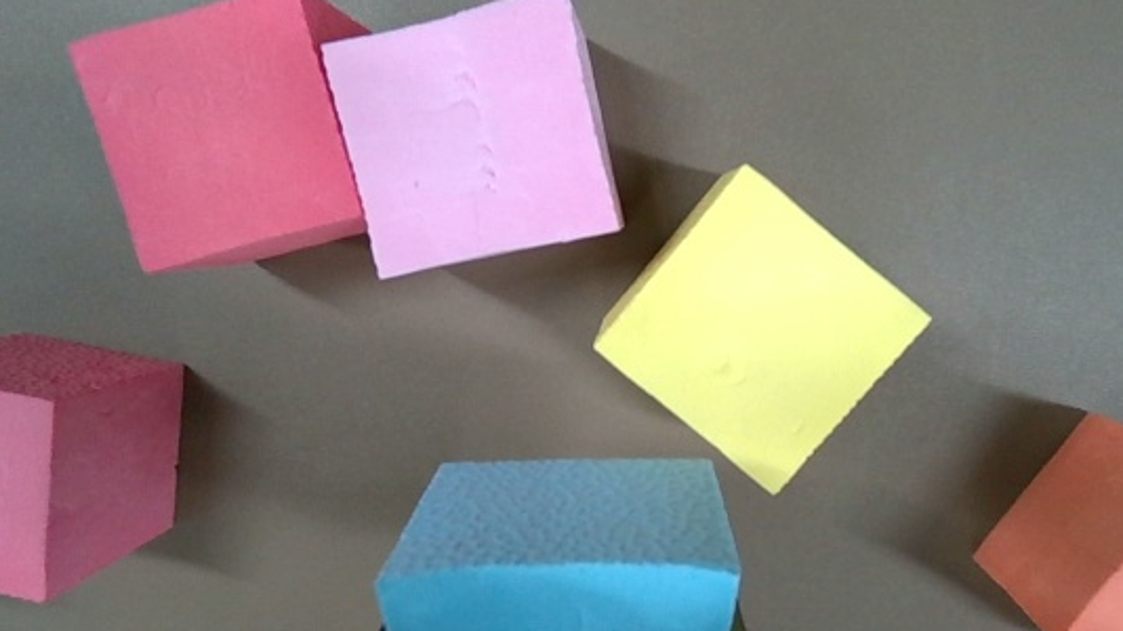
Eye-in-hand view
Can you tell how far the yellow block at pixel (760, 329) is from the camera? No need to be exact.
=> 8 in
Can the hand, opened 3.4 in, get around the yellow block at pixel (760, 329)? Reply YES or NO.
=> YES
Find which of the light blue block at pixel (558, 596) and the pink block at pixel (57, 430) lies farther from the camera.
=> the pink block
